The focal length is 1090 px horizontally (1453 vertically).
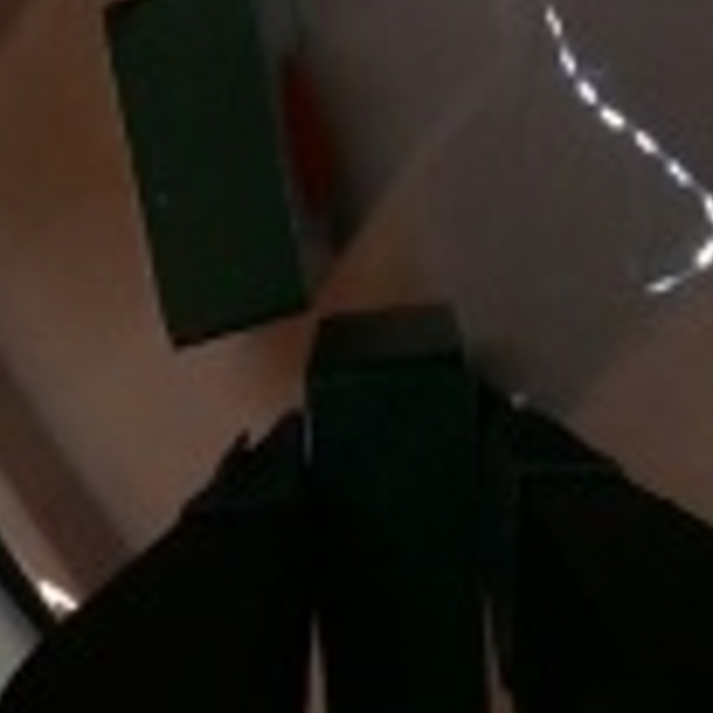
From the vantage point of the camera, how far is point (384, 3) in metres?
0.176

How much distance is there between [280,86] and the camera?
149mm

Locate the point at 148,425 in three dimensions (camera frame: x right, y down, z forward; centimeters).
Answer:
(-3.7, 0.9, 19.0)

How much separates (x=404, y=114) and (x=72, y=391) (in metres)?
0.068

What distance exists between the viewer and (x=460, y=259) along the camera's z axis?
0.596ft

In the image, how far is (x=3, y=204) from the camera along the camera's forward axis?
0.186 metres

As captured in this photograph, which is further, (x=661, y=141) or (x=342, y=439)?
(x=661, y=141)

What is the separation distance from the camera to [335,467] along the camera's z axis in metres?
0.131

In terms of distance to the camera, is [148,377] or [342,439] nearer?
[342,439]

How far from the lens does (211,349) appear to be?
0.187m

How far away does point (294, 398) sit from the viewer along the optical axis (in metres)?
0.187

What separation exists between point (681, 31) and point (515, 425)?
7.2cm

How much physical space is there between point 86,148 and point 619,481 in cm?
10.8

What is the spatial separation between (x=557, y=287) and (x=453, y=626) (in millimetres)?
64

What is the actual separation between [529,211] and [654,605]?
0.095 metres

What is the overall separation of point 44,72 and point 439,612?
0.100 m

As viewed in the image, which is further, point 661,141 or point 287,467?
point 661,141

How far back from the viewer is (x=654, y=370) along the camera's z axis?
0.182 metres

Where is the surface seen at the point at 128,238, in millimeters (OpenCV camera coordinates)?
(-39, -15, 185)

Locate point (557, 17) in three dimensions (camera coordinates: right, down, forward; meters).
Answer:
(0.032, -0.041, 0.175)

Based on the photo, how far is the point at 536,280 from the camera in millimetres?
181
